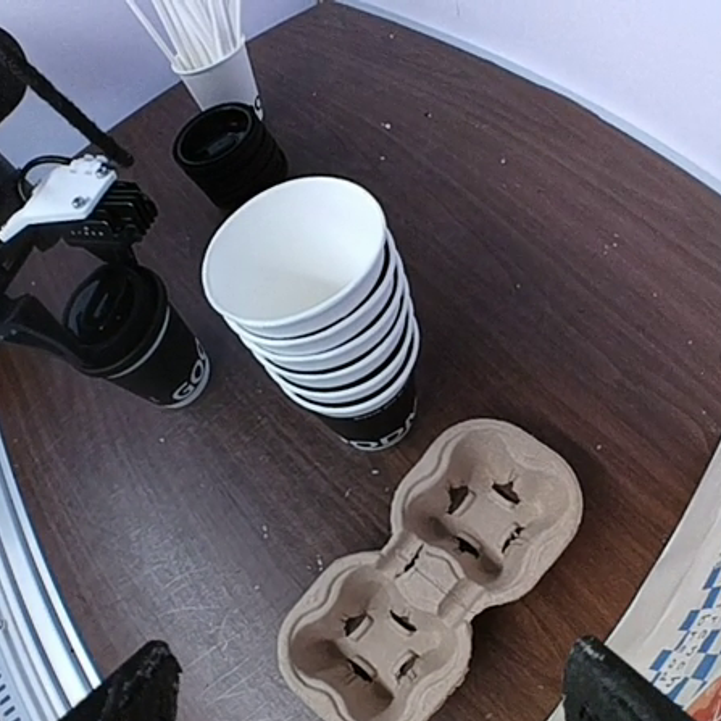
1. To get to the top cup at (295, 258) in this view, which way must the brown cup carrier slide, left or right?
left
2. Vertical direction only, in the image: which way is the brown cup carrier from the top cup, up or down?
down
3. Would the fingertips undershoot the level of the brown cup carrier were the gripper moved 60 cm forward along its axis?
nope
